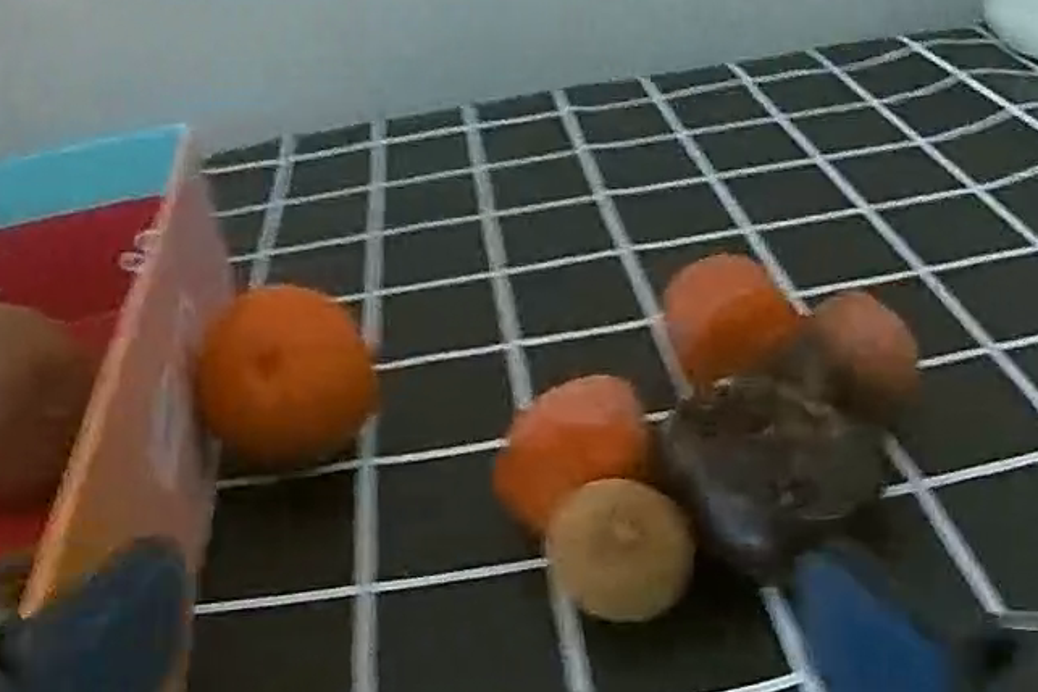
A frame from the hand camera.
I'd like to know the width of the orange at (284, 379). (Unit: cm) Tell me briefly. 4.2 cm, roughly.
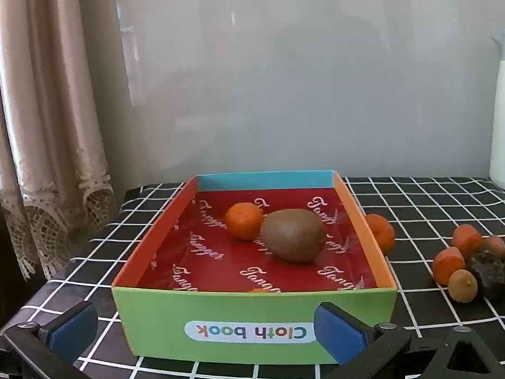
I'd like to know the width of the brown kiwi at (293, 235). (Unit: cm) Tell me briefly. 6.0 cm, roughly.
